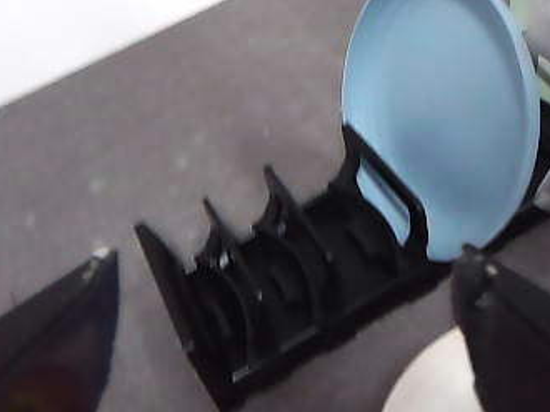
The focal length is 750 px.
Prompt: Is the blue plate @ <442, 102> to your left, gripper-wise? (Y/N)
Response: N

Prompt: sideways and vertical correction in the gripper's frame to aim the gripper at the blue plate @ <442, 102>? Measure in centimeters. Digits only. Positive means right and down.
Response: (11, 11)

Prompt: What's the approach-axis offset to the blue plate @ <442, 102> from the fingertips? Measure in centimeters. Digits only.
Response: 40

